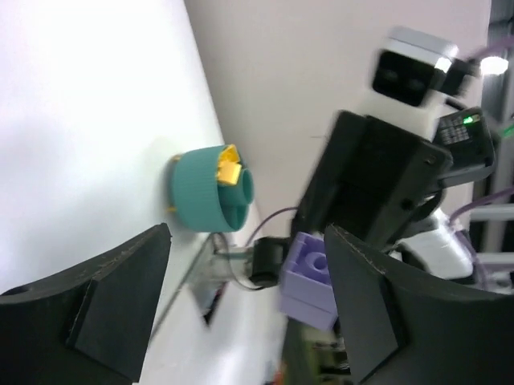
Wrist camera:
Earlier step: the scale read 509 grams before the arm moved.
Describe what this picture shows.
A tilted wrist-camera view shows two dark gripper fingers over a white surface, with a teal and yellow object, a purple block and parts of a black and white robot arm.
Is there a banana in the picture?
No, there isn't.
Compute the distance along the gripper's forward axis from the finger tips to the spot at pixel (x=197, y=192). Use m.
0.228 m
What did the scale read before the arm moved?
509 grams
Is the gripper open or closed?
The gripper is open, with a gap between its two dark fingers.
